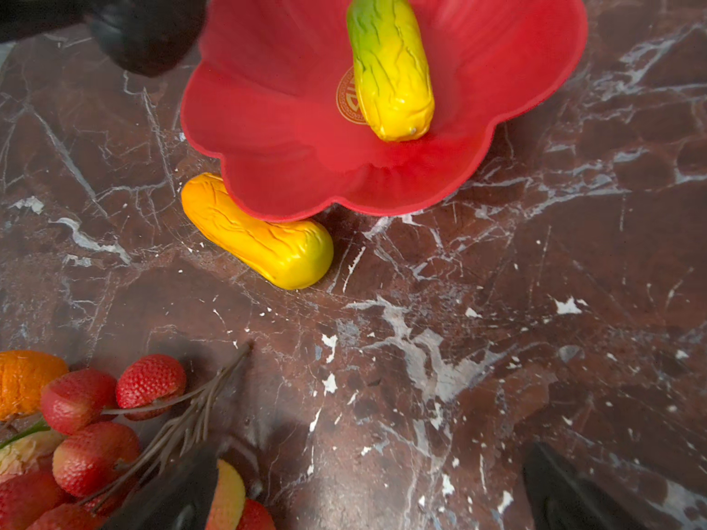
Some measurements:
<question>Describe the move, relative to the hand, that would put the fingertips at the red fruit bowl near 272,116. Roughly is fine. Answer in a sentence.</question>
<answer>Measured from the fingertips in the gripper frame, the red fruit bowl lies 71 mm left, 83 mm up and 212 mm forward.</answer>
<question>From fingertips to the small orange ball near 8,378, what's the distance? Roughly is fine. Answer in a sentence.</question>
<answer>Distance from the claw tips to the small orange ball near 8,378 is estimated at 271 mm.</answer>
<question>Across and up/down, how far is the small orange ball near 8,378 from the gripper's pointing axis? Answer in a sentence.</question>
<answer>In the gripper's own frame, pointing the fingers straight at the small orange ball near 8,378 calls for a shift of 242 mm left and 65 mm down.</answer>
